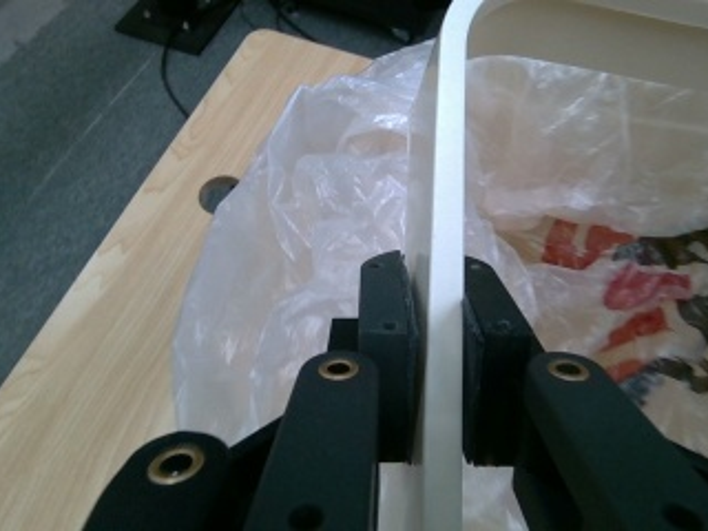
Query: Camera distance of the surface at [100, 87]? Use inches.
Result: 57.0 in
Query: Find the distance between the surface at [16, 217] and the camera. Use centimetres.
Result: 125.2 cm
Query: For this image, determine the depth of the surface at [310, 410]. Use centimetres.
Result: 6.4 cm
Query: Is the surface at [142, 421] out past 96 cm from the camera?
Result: no
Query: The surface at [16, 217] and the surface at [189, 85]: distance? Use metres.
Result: 0.591 m
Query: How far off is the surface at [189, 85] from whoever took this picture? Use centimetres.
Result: 145.5 cm
